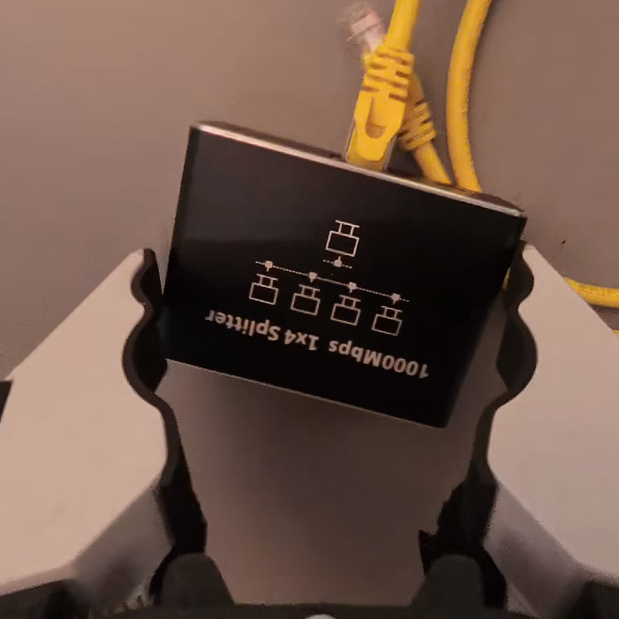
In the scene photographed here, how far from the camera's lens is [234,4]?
0.456 ft

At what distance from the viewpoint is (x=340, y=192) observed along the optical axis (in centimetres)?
11.7

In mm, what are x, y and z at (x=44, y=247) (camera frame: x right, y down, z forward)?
(-80, -20, 162)

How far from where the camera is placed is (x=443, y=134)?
0.483 feet

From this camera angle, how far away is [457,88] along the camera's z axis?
138 millimetres

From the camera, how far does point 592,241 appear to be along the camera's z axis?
155 millimetres

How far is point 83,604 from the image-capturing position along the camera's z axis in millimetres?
66

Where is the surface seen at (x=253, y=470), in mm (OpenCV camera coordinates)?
(-18, 56, 184)

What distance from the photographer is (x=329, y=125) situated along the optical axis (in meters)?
0.148

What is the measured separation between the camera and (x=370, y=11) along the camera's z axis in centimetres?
13.5

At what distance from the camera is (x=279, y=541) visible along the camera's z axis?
0.193 m

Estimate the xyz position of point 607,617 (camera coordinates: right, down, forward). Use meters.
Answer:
(0.033, 0.033, 0.055)
